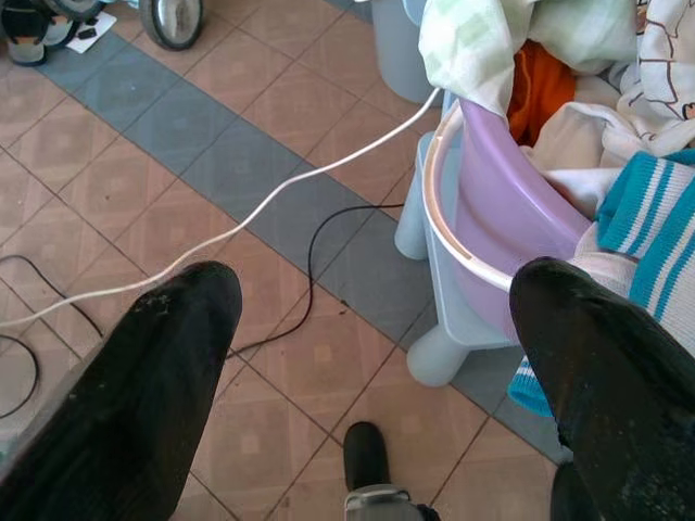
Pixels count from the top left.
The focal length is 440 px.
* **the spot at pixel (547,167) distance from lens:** 242 millimeters
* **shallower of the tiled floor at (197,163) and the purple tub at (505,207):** the purple tub
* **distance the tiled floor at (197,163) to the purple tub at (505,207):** 855 millimeters
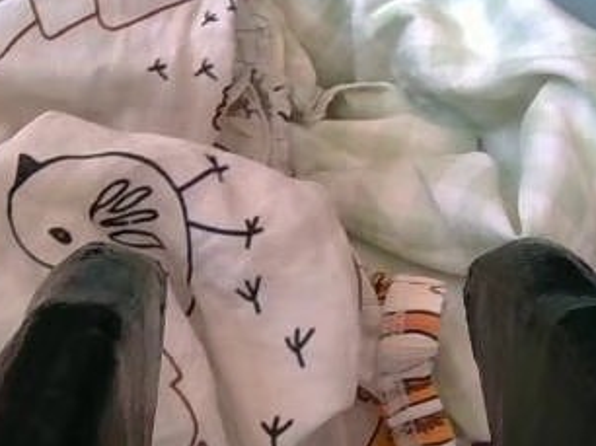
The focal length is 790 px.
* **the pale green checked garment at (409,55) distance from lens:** 312 millimeters
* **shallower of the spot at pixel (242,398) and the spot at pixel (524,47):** the spot at pixel (242,398)
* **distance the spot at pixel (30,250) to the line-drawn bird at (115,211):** 23 millimeters
